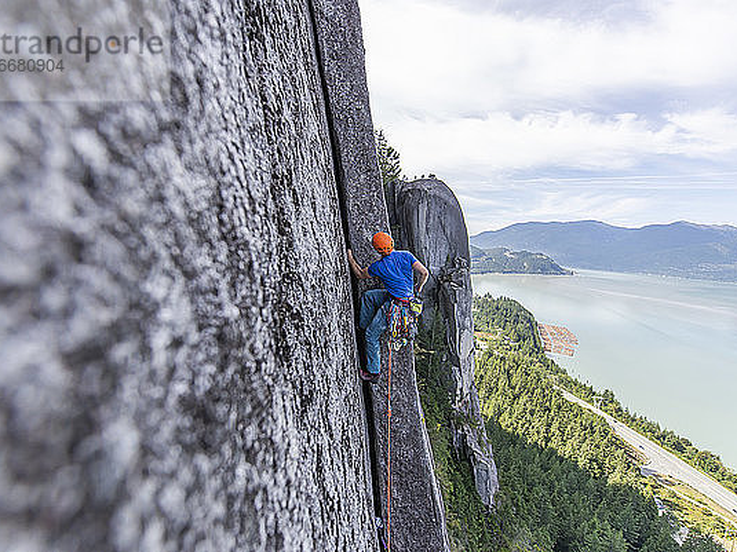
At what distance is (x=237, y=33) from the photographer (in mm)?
1120

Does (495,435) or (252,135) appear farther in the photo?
(495,435)

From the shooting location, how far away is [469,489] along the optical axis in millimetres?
11916

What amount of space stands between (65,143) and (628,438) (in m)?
67.0

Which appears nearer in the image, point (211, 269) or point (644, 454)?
point (211, 269)

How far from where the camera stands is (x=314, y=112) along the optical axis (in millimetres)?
2454

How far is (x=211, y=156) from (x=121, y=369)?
1.74 feet

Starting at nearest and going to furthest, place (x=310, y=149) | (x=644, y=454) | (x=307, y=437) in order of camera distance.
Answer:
(x=307, y=437)
(x=310, y=149)
(x=644, y=454)

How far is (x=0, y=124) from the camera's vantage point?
1.41 feet

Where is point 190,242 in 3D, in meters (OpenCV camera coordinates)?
(-0.37, -0.07, 0.79)

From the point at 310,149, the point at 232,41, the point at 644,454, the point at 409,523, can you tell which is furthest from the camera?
the point at 644,454

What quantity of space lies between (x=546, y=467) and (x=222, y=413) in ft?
121

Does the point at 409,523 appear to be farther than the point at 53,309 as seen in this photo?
Yes

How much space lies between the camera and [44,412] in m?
0.45

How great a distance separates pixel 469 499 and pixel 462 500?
1.14 metres

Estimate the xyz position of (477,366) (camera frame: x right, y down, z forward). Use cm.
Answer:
(1230, 1025, 4146)

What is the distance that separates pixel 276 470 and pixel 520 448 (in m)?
33.1

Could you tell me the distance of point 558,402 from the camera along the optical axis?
38.6 meters

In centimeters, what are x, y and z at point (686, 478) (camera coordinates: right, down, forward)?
(3895, 2477, 4446)

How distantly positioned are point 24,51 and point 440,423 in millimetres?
12127

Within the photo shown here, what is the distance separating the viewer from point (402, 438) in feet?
14.2

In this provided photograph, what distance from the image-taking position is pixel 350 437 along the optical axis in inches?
87.1

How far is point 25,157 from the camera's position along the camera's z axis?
46cm
